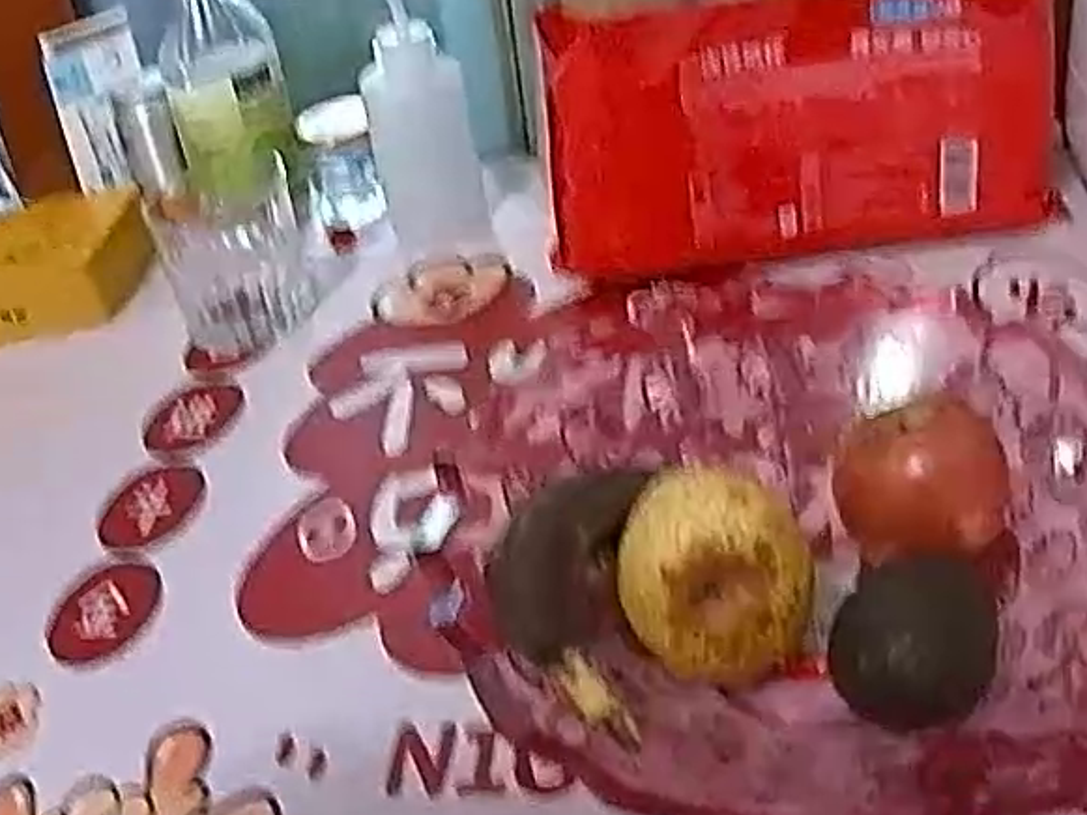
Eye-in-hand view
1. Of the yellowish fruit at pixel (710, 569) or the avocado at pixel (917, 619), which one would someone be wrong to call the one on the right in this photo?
the yellowish fruit
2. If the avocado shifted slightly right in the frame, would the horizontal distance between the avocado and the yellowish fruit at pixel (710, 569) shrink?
no
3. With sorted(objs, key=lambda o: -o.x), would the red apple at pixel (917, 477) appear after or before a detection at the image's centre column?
before
